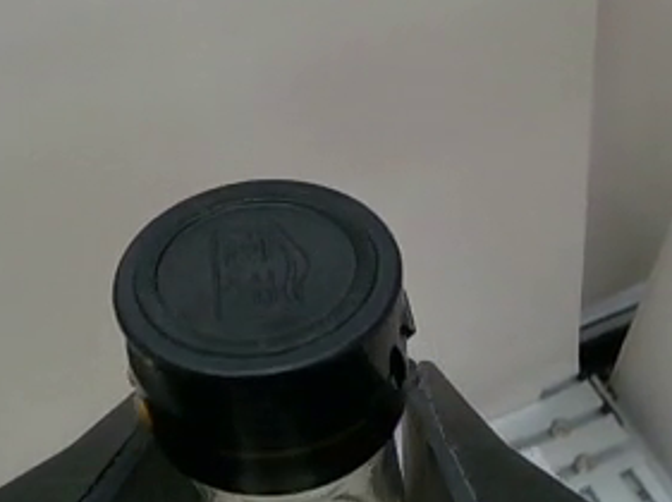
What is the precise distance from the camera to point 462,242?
1.701 ft

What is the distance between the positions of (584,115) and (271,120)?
0.173 m

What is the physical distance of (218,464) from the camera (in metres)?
0.109

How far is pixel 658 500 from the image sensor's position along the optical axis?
22.83 inches

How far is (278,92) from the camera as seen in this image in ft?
1.359

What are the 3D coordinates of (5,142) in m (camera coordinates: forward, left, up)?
(0.381, 0.133, 0.044)

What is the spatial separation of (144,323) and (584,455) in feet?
1.784

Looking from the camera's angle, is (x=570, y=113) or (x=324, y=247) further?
(x=570, y=113)

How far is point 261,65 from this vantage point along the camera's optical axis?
1.323 feet

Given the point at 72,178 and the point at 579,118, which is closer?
the point at 72,178

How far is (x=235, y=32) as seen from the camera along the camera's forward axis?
1.276 ft

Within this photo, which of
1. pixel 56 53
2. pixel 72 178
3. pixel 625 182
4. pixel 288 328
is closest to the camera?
pixel 288 328

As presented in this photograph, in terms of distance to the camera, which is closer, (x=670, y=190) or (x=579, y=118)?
(x=579, y=118)

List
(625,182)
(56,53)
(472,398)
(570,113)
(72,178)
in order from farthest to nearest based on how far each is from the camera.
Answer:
(472,398) > (625,182) > (570,113) > (72,178) > (56,53)

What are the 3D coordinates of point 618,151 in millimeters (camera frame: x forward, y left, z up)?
(519, -155, 54)

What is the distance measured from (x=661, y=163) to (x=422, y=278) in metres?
0.152

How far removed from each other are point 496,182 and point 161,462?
406 mm

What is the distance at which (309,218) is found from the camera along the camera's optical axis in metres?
0.118

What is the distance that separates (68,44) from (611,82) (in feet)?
0.889

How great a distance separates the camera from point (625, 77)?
485 millimetres

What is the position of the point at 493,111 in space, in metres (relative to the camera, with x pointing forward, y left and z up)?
(0.468, -0.078, 0.069)

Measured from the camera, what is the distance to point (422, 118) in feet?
1.491

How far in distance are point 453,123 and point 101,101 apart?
171 mm
